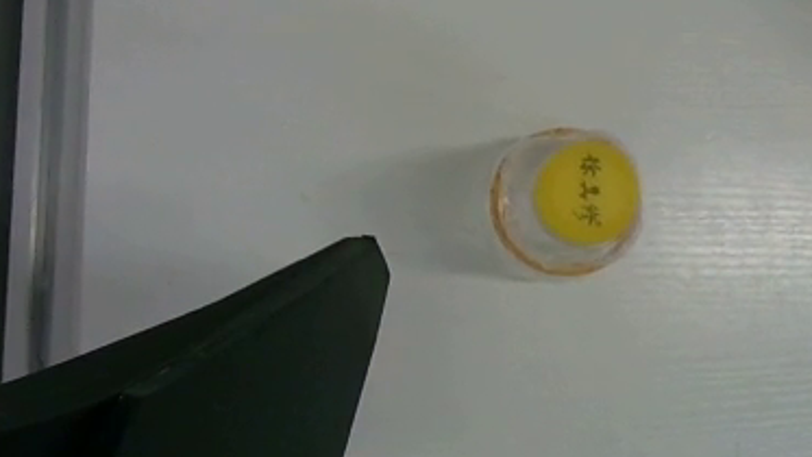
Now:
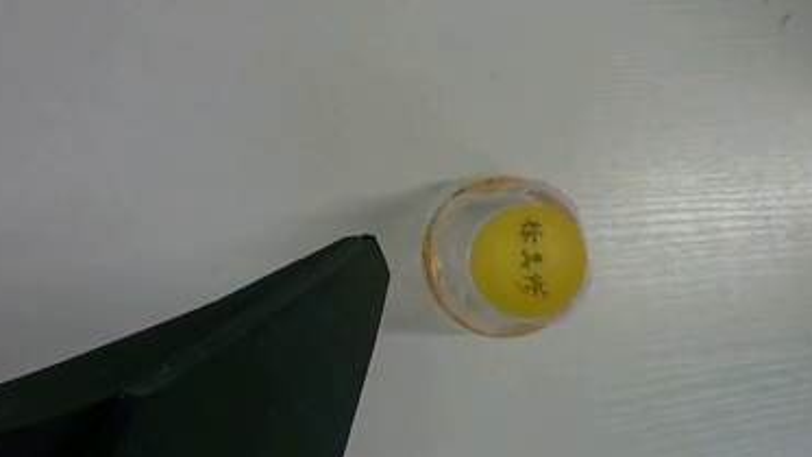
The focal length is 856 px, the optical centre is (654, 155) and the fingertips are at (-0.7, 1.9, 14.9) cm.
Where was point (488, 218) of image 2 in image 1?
[553, 154]
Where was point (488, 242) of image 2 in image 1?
[551, 175]
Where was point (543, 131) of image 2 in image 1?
[610, 100]
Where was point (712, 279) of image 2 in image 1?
[761, 253]
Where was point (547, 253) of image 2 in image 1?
[604, 187]
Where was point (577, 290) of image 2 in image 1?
[630, 232]
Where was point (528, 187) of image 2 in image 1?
[591, 135]
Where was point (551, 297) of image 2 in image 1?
[605, 228]
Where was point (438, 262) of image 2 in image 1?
[505, 197]
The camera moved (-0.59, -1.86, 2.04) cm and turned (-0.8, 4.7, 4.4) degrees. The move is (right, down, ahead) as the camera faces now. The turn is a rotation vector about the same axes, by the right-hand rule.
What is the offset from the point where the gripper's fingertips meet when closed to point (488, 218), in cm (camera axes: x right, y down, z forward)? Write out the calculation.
Same point in image 1: (553, 154)
Lens distortion: small
Corrected for the turn = (553, 154) rotated by (0.8, -4.7, -4.4) degrees = (481, 153)
Disparity in y = 153 − 218 = -65 px
Pixels from centre = 153 − 155 = -2 px
Depth = (focal length × move down − pixels from centre × move ahead) ÷ disparity = (856 × (-1.86) − (-2) × 2.04) ÷ (-65) = (-1592.16 − (-4.08)) ÷ (-65) = -1588.08 ÷ (-65) = 24.4 cm
Right of the camera = (x − centre x) × depth ÷ focal length = (488 − 654) × 24.4 ÷ 856 = -4.7 cm
Down from the camera = (y − centre y) × depth ÷ focal length = (218 − 155) × 24.4 ÷ 856 = 1.8 cm
From the fingertips = (right, down, depth) − fingertips = (-4.7, 1.8, 24.4) − (-0.7, 1.9, 14.9) = (-4.0, -0.1, 9.5) cm
Is that point where the fingertips would close? no
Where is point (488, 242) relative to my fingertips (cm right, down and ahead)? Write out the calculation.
Same point in image 1: (551, 175)
Lens distortion: small
Corrected for the turn = (551, 175) rotated by (0.8, -4.7, -4.4) degrees = (480, 174)
Disparity in y = 174 − 242 = -68 px
Pixels from centre = 174 − 155 = 19 px
Depth = (focal length × move down − pixels from centre × move ahead) ÷ disparity = (856 × (-1.86) − 19 × 2.04) ÷ (-68) = (-1592.16 − 38.76) ÷ (-68) = -1630.92 ÷ (-68) = 24.0 cm
Right of the camera = (x − centre x) × depth ÷ focal length = (488 − 654) × 24.0 ÷ 856 = -4.7 cm
Down from the camera = (y − centre y) × depth ÷ focal length = (242 − 155) × 24.0 ÷ 856 = 2.4 cm
From the fingertips = (right, down, depth) − fingertips = (-4.7, 2.4, 24.0) − (-0.7, 1.9, 14.9) = (-4.0, 0.5, 9.1) cm
Is that point where the fingertips would close? no
